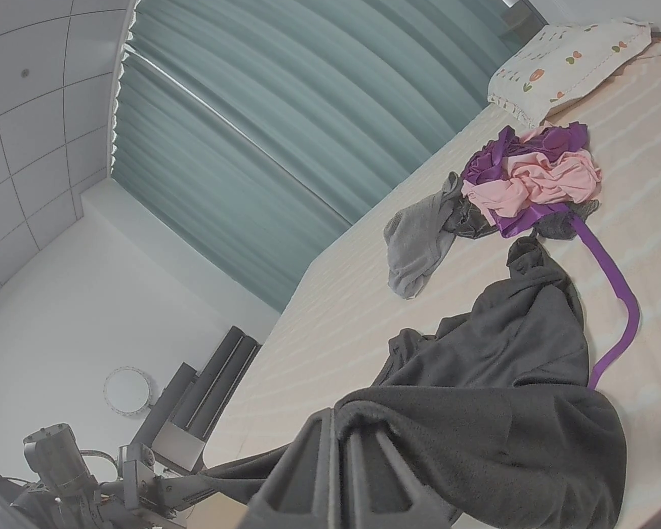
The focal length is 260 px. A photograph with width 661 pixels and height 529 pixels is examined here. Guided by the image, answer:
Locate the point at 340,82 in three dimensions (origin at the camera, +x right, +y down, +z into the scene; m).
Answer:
(0.059, -1.091, 1.393)

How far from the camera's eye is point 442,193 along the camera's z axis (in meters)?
0.546

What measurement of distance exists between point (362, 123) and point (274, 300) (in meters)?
2.151

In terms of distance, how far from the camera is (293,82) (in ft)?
4.813

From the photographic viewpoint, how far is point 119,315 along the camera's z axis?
233.6 centimetres

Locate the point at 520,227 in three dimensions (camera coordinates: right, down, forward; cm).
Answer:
(32.9, -6.7, 39.3)

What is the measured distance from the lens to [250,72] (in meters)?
1.484

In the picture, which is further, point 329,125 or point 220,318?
point 220,318

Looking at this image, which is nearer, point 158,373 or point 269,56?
point 269,56

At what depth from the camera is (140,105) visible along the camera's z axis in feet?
6.095

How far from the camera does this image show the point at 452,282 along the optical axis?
0.474 meters

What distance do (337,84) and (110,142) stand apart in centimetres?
260.7

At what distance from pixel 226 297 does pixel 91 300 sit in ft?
5.074

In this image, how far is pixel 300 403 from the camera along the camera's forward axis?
624mm

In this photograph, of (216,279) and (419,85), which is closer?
(419,85)

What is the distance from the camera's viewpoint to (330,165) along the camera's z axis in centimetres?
176.5

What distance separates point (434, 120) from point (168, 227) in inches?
114.68

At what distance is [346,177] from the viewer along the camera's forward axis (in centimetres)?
178.9

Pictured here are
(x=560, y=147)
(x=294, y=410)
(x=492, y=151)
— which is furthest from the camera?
(x=294, y=410)

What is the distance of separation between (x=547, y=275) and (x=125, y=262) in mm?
3520

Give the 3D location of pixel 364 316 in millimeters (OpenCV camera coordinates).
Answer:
(88, 136, 674)

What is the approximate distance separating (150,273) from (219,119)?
189.9cm

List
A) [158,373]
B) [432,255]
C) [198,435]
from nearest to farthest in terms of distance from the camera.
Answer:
1. [432,255]
2. [198,435]
3. [158,373]
